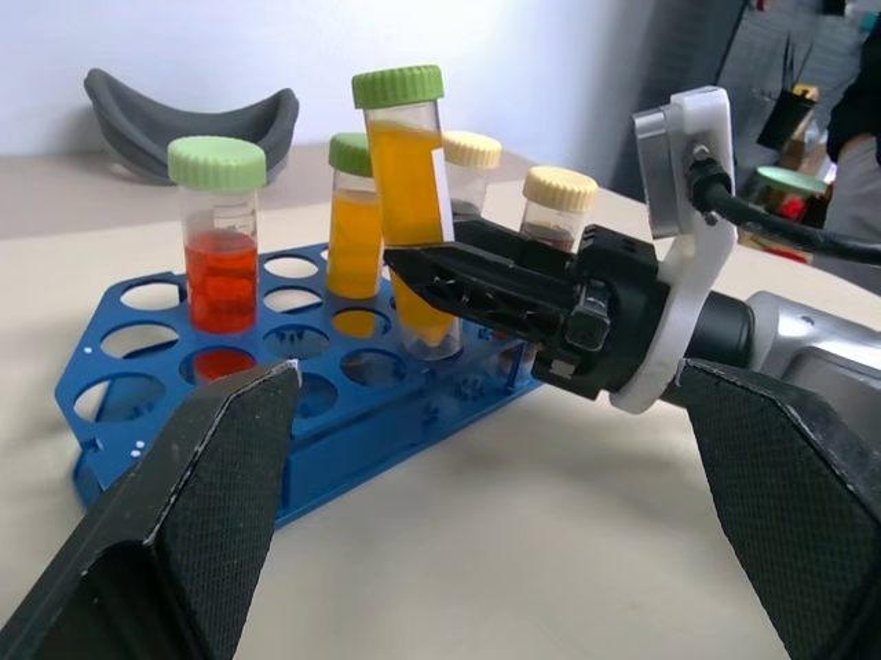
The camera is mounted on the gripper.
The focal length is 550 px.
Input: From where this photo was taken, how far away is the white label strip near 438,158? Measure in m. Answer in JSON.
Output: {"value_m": 0.21}
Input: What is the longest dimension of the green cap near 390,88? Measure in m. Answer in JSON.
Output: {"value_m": 0.03}
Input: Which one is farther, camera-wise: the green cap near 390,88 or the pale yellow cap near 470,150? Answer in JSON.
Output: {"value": "pale yellow cap"}
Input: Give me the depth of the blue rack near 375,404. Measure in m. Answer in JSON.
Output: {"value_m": 0.21}
